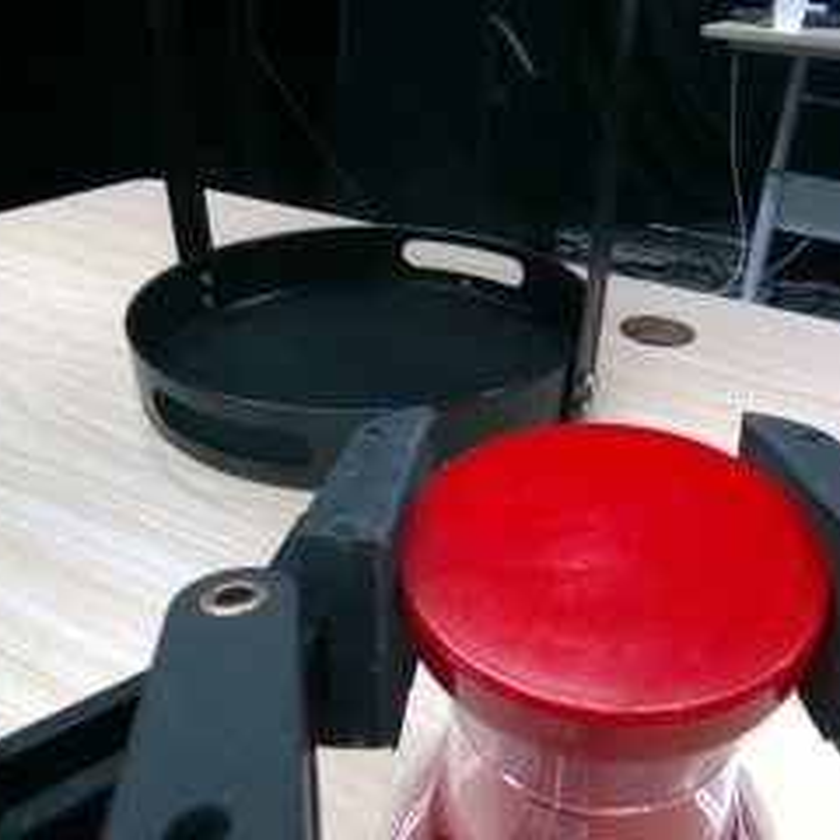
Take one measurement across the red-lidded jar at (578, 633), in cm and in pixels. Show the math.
Physical size ≈ 3.6 cm
Endpoints: (415, 628), (813, 642)
Apparent size = √((813 − 415)² + (642 − 628)²) = 398 px
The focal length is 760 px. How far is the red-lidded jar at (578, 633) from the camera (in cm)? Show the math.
Depth = focal length × physical size ÷ apparent size = 760 × 3.6 ÷ 398 = 6.9 cm
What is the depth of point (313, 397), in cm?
40.2
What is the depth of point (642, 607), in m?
0.07
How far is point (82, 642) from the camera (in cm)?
25.6
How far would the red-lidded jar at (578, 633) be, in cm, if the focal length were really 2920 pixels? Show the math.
Depth = focal length × physical size ÷ apparent size = 2920 × 3.6 ÷ 398 = 26.4 cm
